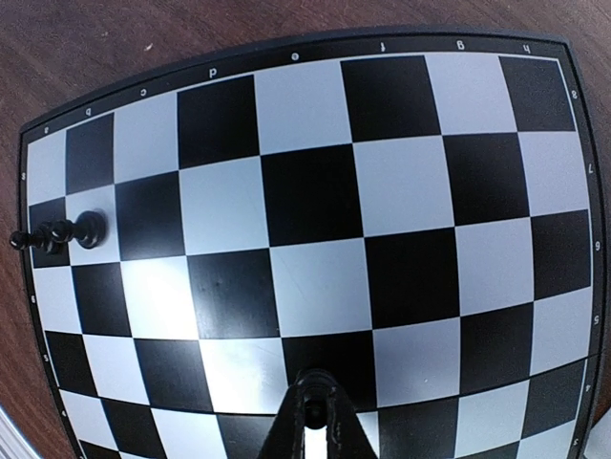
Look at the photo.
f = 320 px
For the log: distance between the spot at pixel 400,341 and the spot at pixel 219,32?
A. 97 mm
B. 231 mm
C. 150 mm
C.
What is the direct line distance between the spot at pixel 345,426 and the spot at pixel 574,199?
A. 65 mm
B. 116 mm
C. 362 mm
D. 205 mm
B.
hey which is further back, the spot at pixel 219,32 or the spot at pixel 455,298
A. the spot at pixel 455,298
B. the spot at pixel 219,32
B.
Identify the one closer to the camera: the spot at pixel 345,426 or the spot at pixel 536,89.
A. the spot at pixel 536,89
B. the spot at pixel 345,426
B.
